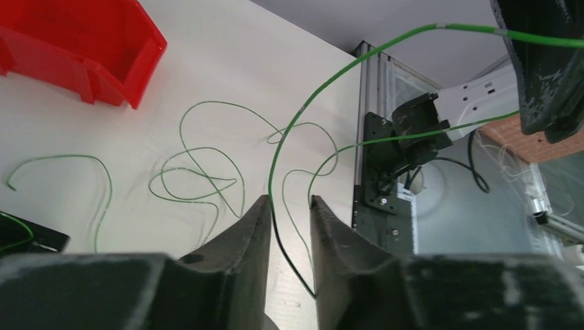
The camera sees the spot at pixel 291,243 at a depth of 16.0 in.
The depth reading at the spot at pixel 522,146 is 29.3 in.
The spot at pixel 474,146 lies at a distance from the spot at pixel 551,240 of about 11.1 in.
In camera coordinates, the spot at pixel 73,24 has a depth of 15.4 in.
